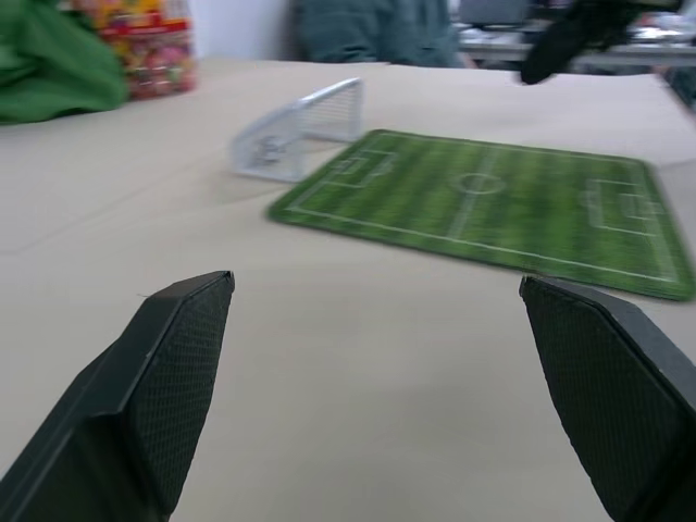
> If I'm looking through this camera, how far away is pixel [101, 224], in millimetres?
Somewhere near 274 millimetres.
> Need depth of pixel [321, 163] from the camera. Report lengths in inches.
About 13.7 inches from the camera.
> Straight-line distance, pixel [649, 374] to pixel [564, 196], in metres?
They're about 0.248 metres apart.
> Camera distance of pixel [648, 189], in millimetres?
Approximately 288 millimetres.
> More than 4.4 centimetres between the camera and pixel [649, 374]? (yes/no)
yes
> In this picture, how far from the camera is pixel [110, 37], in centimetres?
52.4 centimetres.
